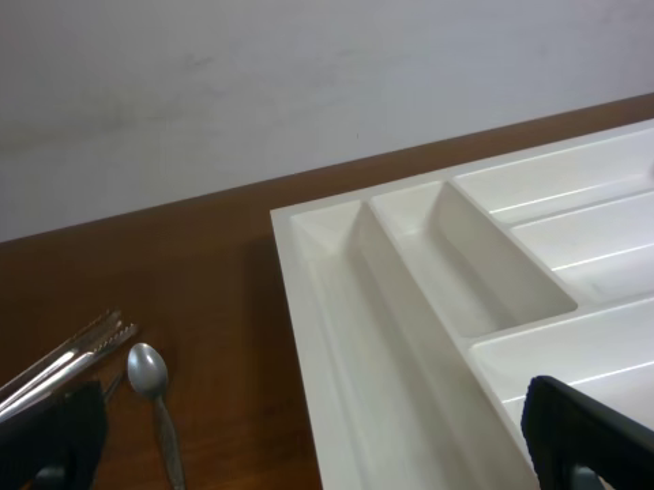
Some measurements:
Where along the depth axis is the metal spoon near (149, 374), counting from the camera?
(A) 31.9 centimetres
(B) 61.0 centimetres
(A)
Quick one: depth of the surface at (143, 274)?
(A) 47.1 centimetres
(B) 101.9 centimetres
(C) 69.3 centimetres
(A)
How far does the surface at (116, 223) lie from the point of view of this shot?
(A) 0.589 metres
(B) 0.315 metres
(A)
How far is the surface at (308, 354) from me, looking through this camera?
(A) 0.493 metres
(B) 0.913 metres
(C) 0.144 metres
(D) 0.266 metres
(D)
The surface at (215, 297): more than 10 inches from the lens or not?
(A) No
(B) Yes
(B)
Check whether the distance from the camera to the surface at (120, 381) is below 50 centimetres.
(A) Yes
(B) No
(A)
